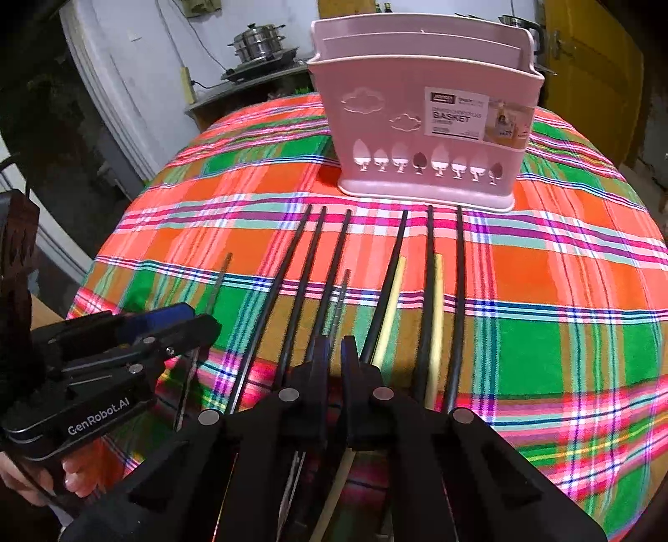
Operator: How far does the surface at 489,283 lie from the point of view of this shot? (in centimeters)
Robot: 12.9 cm
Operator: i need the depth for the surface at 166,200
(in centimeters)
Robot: 26.8 cm
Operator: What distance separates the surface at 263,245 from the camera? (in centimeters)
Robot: 18.3 cm
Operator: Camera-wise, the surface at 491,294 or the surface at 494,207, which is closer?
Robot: the surface at 491,294
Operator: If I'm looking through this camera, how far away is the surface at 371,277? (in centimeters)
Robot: 14.9 cm
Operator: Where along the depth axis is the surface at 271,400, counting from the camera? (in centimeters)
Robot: 7.4 cm
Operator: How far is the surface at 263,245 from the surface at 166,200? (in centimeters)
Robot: 19.8 cm
